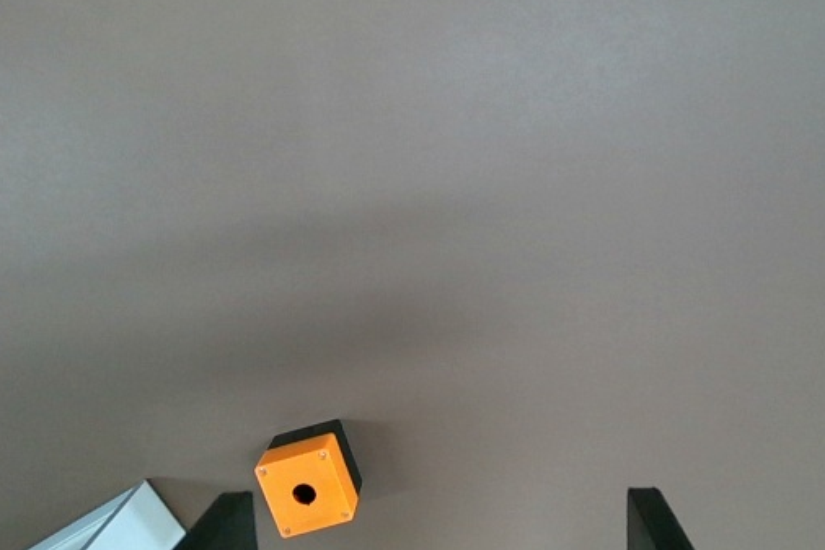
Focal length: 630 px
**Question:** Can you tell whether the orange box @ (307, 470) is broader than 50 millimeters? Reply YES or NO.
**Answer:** YES.

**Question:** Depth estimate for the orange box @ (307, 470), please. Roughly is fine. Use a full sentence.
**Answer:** Relative to the camera, the orange box @ (307, 470) sits at a depth of 582 millimeters.

